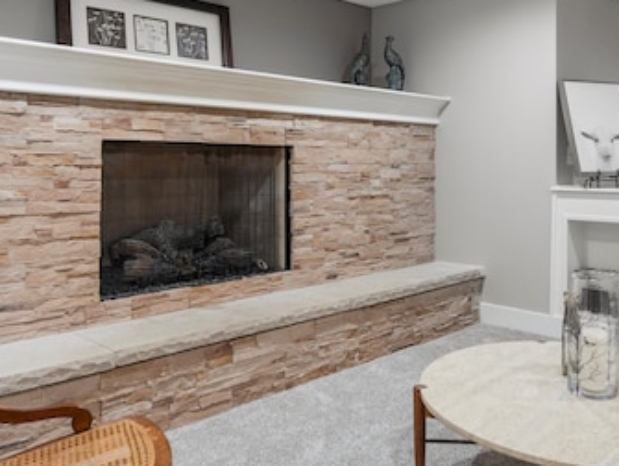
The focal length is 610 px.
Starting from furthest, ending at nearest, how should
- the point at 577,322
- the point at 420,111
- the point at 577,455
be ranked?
1. the point at 420,111
2. the point at 577,322
3. the point at 577,455

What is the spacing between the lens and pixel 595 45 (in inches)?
167

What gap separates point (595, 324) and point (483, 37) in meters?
2.85

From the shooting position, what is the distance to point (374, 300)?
3694 mm

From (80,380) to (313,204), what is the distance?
1.87m

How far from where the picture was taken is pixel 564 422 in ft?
5.87

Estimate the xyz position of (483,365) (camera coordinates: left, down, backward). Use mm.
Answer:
(-648, 483, -2279)

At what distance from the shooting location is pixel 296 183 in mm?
3952

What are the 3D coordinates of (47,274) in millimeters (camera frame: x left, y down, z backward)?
(1202, 178, -2983)

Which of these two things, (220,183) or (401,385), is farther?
(220,183)

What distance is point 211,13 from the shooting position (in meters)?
3.93

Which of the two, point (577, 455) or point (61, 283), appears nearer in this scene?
point (577, 455)

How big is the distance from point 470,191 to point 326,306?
1.66 m

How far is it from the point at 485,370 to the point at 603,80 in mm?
3103

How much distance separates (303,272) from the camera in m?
4.02

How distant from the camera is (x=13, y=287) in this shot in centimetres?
289

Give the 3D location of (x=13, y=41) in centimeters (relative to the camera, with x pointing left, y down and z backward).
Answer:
(126, -83, -267)

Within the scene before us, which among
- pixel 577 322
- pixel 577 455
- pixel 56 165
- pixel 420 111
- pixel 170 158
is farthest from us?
pixel 420 111

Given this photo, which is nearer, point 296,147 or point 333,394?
point 333,394

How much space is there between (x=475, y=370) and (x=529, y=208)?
86.5 inches

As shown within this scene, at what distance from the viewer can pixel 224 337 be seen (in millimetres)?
3031

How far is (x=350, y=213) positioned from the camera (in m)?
4.24

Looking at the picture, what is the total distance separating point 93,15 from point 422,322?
274 centimetres
